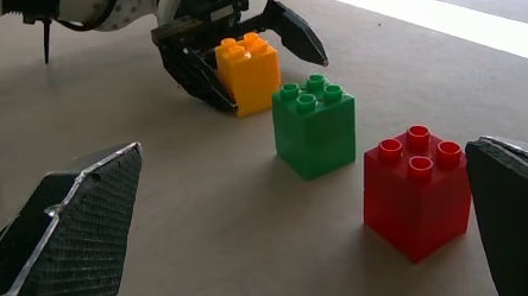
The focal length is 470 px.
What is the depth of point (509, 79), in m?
0.304
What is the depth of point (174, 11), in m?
0.349
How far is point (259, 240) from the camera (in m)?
0.209
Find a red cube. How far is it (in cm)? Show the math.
Location: (415, 190)
Endpoints: (417, 126), (417, 262)
Size in the image = 262 - 126 = 136 px
Physical size ≈ 5.5 cm
Distance from the camera = focal length · physical size / size in the image = 470 · 5.5 / 136 = 19.0 cm
